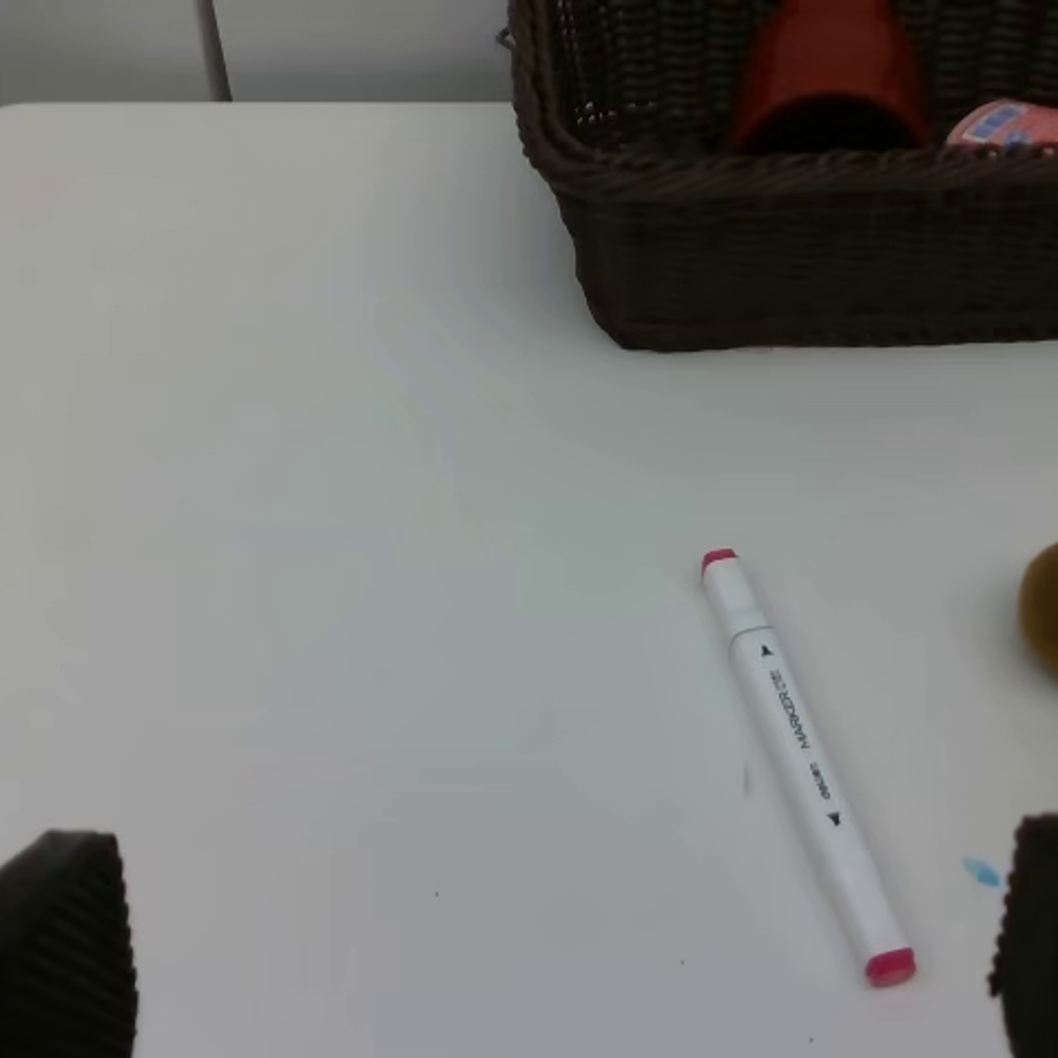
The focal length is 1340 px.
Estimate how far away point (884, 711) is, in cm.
43.9
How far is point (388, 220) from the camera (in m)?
0.607
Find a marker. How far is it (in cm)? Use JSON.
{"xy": [802, 760], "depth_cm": 41.9}
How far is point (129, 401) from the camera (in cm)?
53.3
